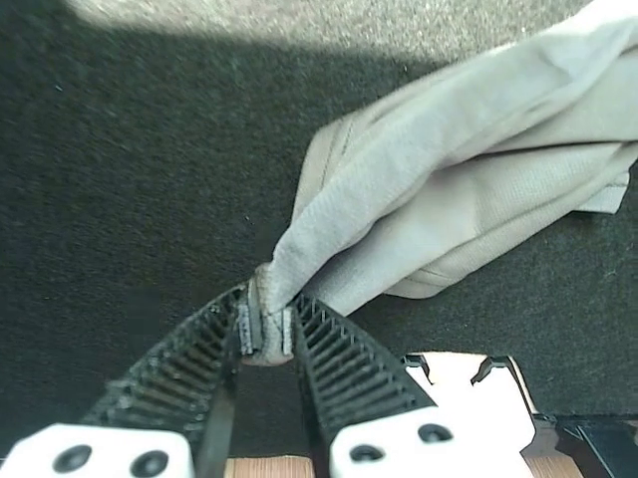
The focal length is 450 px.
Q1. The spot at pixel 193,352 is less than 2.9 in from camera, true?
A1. No.

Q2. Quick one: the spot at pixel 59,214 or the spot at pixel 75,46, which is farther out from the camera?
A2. The spot at pixel 59,214.

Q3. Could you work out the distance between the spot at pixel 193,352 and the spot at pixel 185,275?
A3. About 4.9 in.

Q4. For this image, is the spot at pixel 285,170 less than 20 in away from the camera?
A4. Yes.

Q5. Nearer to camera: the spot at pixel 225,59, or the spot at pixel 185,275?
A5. The spot at pixel 225,59.

